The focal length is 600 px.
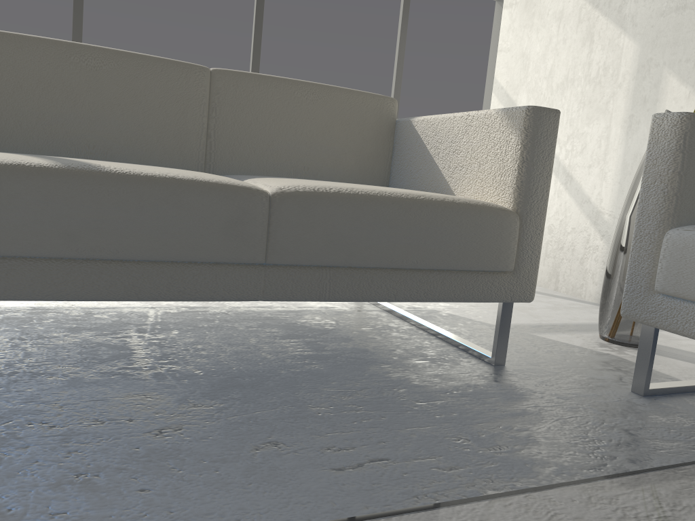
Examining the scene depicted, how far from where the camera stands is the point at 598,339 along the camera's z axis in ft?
5.79

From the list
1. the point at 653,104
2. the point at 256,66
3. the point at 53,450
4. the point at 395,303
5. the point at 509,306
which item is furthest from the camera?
the point at 256,66

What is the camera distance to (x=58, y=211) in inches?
36.7

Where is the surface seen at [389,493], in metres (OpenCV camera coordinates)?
(0.05, 0.30, 0.77)

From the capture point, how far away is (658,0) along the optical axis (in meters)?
2.20

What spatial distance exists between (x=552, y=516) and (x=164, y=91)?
1.43m

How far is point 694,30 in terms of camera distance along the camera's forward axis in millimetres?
2064

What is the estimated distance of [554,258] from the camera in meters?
2.62

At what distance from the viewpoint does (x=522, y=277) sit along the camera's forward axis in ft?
4.46

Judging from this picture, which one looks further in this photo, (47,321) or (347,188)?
(47,321)

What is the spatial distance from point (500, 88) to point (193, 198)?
235cm

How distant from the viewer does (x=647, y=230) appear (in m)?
1.25

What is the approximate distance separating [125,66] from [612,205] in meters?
1.82

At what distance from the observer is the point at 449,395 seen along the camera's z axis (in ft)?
3.80

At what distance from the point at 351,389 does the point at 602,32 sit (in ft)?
6.60

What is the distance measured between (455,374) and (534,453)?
37 cm

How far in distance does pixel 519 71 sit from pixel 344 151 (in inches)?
58.9

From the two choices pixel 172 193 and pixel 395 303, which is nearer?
pixel 172 193

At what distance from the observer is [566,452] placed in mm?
949

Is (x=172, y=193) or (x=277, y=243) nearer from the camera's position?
(x=172, y=193)

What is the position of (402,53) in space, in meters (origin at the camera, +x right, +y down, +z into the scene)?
(0.36, -1.35, 3.92)

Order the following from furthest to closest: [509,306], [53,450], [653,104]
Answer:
1. [653,104]
2. [509,306]
3. [53,450]

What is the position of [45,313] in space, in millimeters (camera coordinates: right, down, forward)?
(-735, 128, 1464)
